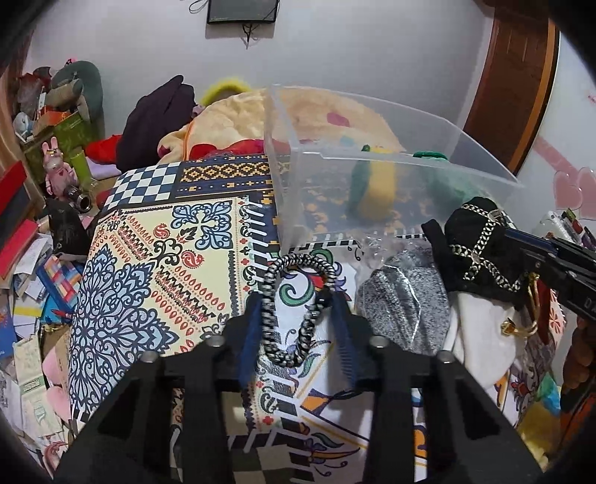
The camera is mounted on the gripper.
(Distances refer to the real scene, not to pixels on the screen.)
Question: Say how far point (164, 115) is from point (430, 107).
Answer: 80.5 inches.

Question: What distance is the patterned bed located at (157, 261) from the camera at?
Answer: 5.4 inches.

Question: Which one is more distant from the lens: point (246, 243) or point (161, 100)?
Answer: Point (161, 100).

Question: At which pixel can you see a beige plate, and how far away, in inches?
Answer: The camera can't see the beige plate from here.

